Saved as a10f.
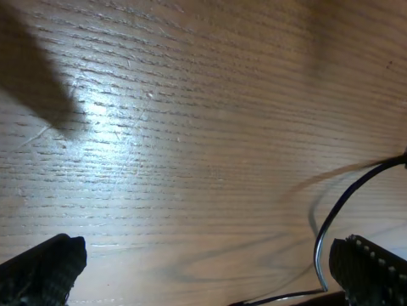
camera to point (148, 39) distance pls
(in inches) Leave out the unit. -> 3.6
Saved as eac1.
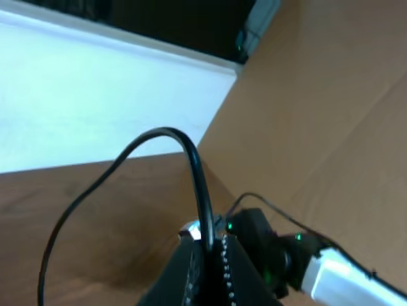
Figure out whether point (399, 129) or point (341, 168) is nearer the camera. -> point (399, 129)
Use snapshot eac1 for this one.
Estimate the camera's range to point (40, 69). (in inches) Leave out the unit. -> 21.0
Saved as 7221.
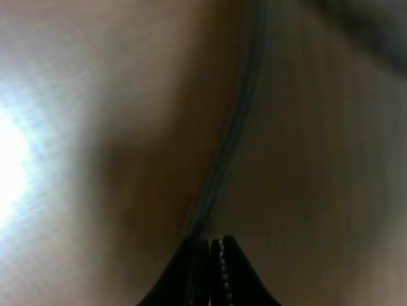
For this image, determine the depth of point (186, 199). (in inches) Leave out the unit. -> 3.7
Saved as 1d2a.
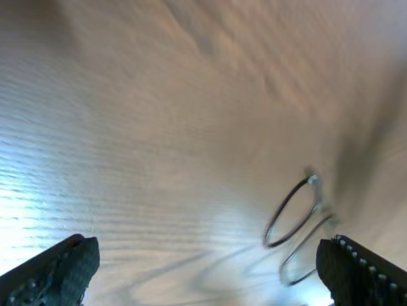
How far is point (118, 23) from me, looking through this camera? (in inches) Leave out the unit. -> 6.1
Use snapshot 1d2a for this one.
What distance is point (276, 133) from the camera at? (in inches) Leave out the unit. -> 11.5
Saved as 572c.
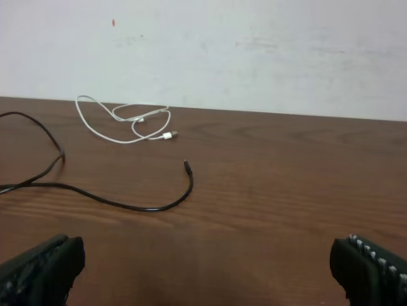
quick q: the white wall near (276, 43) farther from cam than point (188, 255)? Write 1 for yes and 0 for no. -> 1
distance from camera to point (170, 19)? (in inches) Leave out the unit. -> 20.7
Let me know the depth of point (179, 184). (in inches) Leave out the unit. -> 15.1
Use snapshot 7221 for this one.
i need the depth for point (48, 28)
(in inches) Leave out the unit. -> 2.7
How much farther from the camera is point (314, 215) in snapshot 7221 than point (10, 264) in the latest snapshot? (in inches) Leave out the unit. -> 1.7
